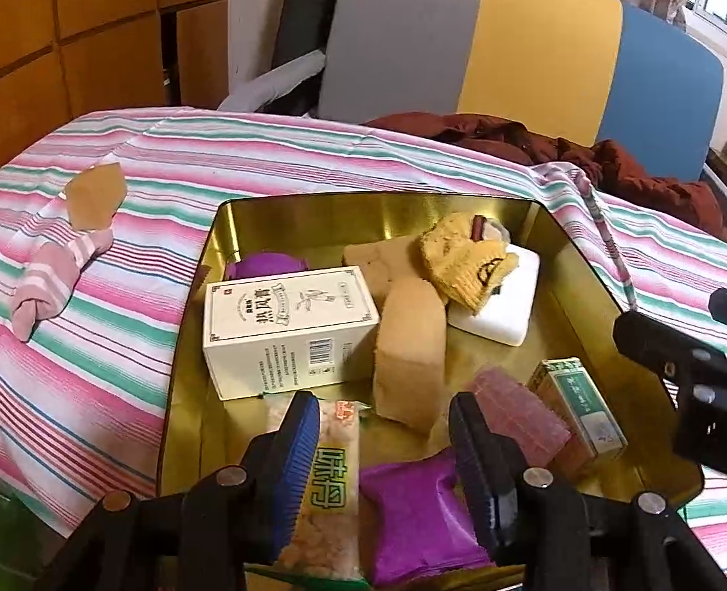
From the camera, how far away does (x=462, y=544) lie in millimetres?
138

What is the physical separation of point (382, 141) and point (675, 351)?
445mm

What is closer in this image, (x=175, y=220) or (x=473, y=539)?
(x=473, y=539)

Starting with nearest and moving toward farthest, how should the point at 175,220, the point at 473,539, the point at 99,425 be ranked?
the point at 473,539 → the point at 99,425 → the point at 175,220

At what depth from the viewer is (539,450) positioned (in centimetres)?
16.9

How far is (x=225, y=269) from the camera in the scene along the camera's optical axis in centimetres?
28.1

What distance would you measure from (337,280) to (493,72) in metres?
0.87

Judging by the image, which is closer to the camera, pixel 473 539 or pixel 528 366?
pixel 473 539

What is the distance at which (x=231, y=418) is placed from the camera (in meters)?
0.21

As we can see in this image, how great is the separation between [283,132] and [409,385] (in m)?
0.42

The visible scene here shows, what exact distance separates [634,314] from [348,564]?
157 millimetres

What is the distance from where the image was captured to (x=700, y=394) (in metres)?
0.08

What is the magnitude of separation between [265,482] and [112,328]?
242 mm

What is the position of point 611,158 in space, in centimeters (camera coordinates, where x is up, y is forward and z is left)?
(29.7, 69.3, -53.0)

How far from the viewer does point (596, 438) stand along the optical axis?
0.571 feet

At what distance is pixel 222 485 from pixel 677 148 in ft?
3.94

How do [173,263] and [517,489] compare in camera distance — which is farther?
[173,263]

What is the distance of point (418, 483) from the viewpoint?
0.16m

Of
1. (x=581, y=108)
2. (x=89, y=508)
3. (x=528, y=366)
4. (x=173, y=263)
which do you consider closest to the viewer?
(x=89, y=508)

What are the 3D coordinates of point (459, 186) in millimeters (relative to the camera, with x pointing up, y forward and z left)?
(121, 417, -105)

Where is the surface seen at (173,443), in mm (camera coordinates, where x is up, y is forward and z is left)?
(-67, 157, 88)

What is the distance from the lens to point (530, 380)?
8.87 inches

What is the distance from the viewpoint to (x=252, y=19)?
1.11m
